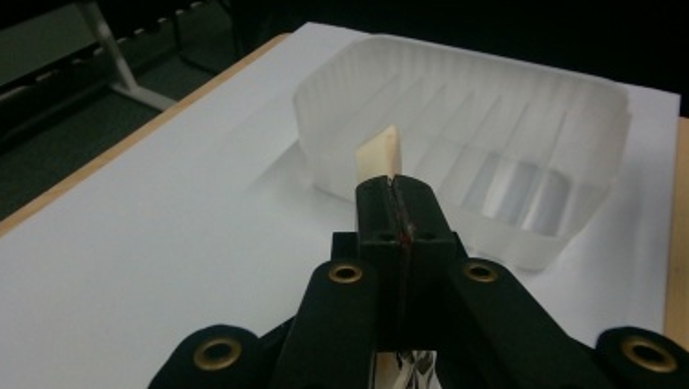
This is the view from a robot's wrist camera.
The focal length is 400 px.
How far off is the pouch at pixel <404, 388> from whoever took this picture?
A) 156 millimeters B) 92 millimeters
B
Is the surface at <236, 119> out past 800 millimeters from the camera?
A) Yes B) No
B
Which sits in front relative to the camera, the surface at <492, 300> or the surface at <28, 110>?
A) the surface at <28, 110> B) the surface at <492, 300>
B
Camera distance of the surface at <472, 336>?
A) 35 millimeters B) 62 millimeters C) 20 millimeters
B
Between the pouch at pixel <404, 388> and the surface at <664, 159>, what's the distance?
A) 187 millimeters B) 404 millimeters
B
